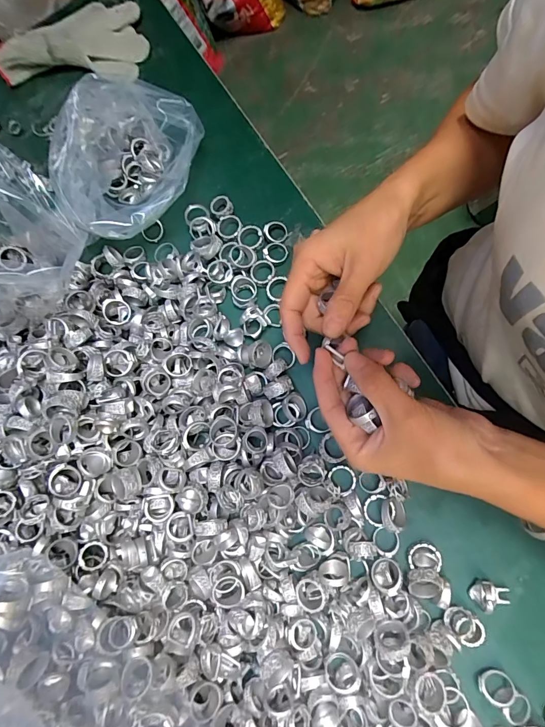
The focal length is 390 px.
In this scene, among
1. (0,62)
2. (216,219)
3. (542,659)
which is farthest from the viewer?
(0,62)

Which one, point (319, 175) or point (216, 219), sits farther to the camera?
point (319, 175)

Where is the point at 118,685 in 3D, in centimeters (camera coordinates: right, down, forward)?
(-11.1, 23.4, 28.8)

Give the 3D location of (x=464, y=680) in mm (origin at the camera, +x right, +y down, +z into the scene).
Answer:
(157, 258, 310)

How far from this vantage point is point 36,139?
50.3 cm

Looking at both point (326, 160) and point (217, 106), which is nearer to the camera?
point (217, 106)

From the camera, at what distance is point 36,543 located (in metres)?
0.32

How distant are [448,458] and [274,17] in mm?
1773

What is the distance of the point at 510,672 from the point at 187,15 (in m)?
1.78

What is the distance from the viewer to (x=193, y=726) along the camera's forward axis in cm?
28.6

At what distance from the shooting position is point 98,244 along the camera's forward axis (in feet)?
1.41

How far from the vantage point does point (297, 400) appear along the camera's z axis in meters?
0.37

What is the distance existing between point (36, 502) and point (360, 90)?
59.52 inches

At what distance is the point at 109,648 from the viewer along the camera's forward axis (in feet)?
0.99

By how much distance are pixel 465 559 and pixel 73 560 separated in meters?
0.33

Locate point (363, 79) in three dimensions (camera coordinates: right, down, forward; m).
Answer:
(0.309, -0.954, 1.325)

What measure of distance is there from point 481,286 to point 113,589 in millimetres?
429

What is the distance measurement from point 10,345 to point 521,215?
0.46 meters

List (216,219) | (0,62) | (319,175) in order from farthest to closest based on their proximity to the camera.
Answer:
1. (319,175)
2. (0,62)
3. (216,219)

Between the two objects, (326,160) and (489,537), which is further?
(326,160)

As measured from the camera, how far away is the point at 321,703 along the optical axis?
0.29 meters

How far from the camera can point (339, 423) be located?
0.830 feet

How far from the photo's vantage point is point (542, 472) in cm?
22.5
